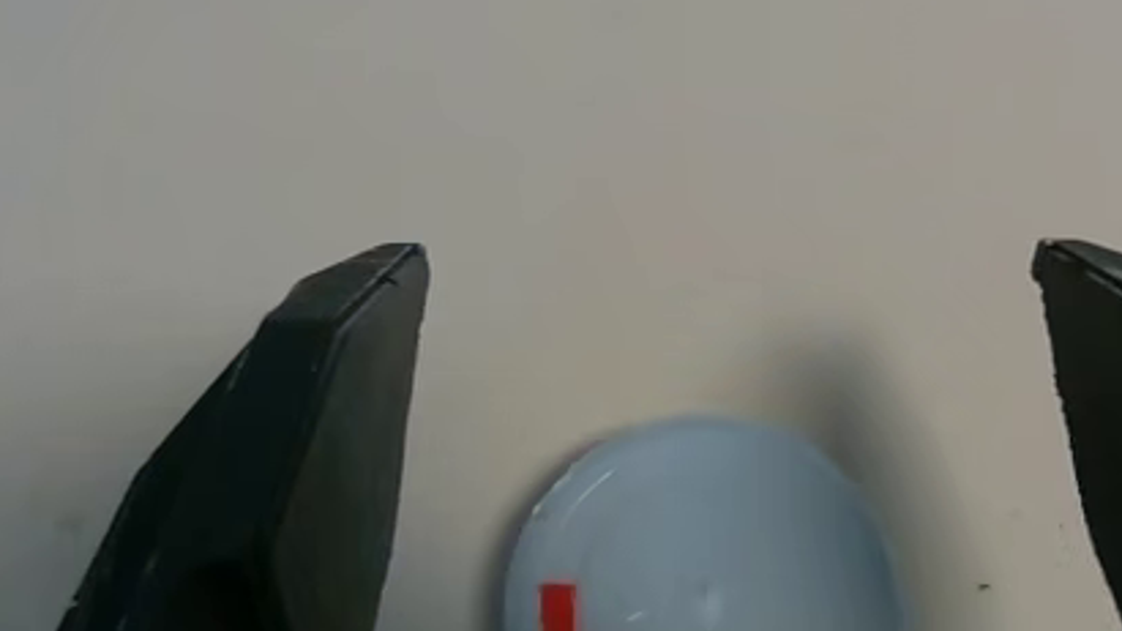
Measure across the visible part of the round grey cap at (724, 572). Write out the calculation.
True size ≈ 5.8 cm
Edge pixels: (507, 568), (894, 576)
Size in pixels = sqrt((894 - 507)^2 + (576 - 568)^2) = 387 px
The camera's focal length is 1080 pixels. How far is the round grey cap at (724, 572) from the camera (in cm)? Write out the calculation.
Depth = focal length * true size / size in pixels = 1080 * 5.8 / 387 = 16.2 cm
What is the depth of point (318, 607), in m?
0.086
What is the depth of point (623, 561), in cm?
16.1
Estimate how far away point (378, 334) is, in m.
0.110
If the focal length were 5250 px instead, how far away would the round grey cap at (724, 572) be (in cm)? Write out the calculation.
Depth = focal length * true size / size in pixels = 5250 * 5.8 / 387 = 78.7 cm
